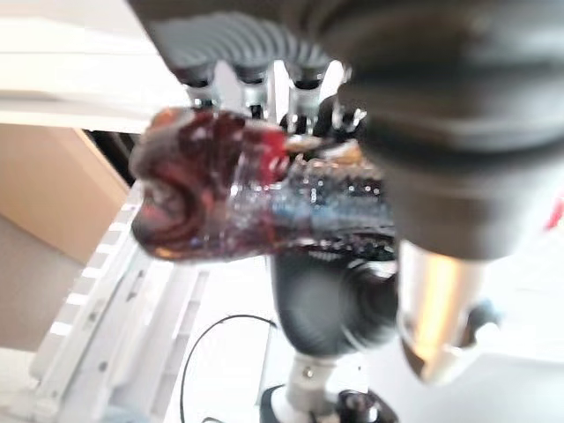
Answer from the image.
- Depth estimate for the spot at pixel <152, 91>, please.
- 10.1 in.
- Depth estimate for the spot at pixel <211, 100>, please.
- 4.9 in.
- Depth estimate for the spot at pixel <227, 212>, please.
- 3.9 in.
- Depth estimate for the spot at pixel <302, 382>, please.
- 7.7 in.
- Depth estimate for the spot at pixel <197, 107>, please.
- 4.1 in.
